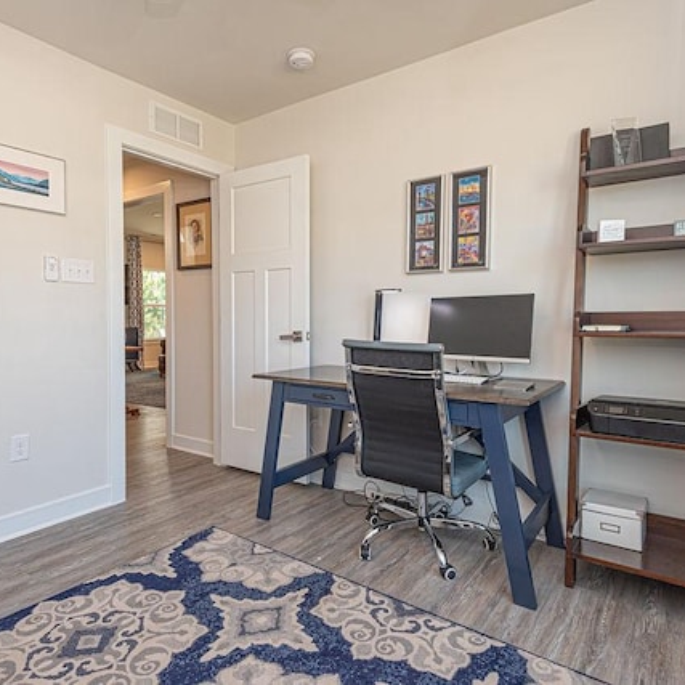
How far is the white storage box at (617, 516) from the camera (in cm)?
198.1
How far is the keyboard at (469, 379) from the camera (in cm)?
234.0
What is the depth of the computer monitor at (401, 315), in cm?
271.1
